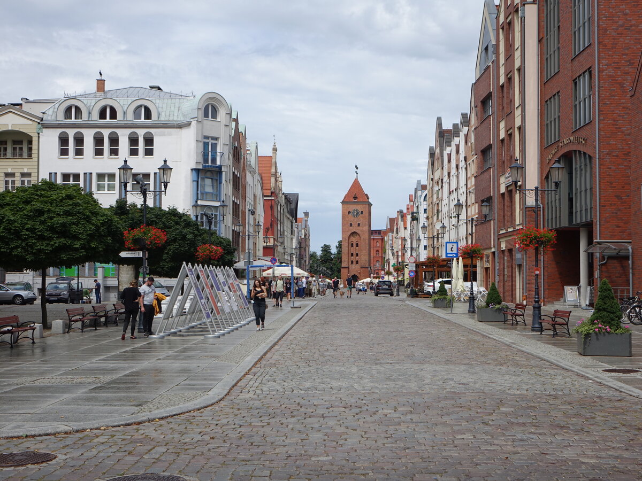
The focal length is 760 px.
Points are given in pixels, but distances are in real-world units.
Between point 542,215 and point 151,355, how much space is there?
2918cm

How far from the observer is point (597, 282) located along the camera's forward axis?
32.9 metres

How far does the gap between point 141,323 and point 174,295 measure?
168 cm

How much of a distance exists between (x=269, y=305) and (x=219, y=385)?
3642 cm

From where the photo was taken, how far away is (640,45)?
3225cm

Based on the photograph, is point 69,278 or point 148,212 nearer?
point 148,212

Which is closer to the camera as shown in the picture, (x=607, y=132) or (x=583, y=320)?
(x=583, y=320)

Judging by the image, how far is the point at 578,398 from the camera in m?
10.0

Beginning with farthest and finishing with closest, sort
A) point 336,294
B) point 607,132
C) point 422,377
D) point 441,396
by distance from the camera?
point 336,294 > point 607,132 > point 422,377 > point 441,396

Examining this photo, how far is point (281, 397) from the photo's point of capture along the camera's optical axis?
1012 cm

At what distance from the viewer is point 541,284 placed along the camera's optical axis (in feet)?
134

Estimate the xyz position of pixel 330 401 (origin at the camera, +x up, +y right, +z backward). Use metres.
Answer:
(-2.05, 0.12, -9.69)

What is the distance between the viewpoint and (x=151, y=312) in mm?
21312

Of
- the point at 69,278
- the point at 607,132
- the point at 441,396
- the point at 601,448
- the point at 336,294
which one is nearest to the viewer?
the point at 601,448

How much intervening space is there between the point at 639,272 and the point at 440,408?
2467 centimetres

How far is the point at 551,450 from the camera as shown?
6.92 metres

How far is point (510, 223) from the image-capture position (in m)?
46.6

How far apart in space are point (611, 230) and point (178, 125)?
43043 mm

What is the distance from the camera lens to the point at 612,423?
8.31 m

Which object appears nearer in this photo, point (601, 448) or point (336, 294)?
point (601, 448)

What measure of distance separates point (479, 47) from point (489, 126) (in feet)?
26.4

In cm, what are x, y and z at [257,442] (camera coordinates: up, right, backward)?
(-194, -61, -731)

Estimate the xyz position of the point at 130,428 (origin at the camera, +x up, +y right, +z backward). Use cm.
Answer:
(-200, -203, -809)
